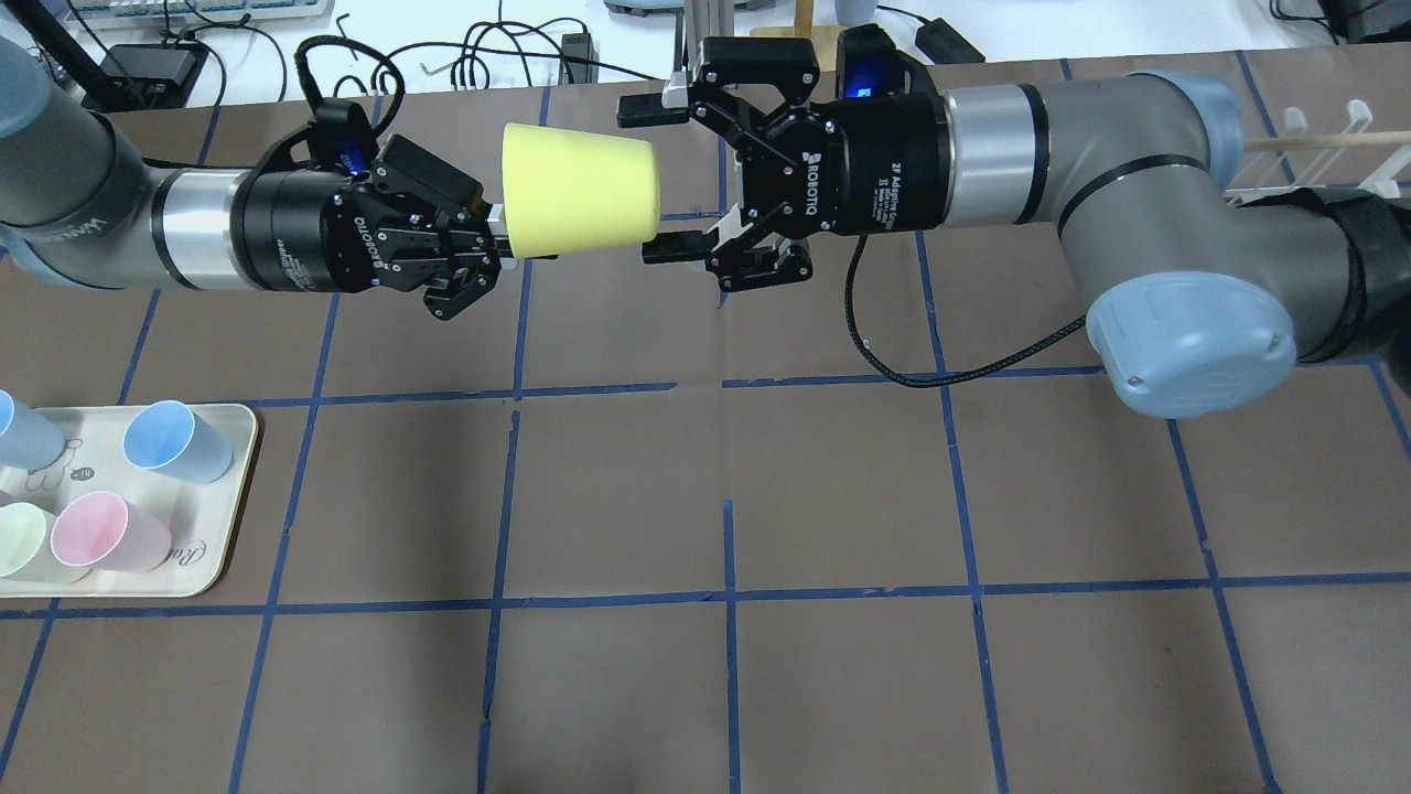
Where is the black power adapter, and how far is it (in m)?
(936, 39), 1.163 m
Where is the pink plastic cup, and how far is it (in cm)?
(92, 528), 80.5 cm
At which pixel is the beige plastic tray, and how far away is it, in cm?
(143, 500), 86.5 cm
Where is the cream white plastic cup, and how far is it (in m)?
(27, 549), 0.773 m
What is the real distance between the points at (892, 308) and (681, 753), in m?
0.536
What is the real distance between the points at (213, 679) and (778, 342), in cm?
68.9
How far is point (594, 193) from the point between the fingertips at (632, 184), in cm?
2.6
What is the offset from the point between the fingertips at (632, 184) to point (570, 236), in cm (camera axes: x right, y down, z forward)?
-3.5, 3.0, -0.1
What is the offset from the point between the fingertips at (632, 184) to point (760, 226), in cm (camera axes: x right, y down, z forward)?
7.3, 2.3, 0.3
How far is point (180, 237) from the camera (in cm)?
45.4
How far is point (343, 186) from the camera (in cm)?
45.2
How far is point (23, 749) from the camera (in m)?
0.758
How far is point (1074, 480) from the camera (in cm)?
81.5
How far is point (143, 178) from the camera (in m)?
0.458
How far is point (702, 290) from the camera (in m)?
0.939
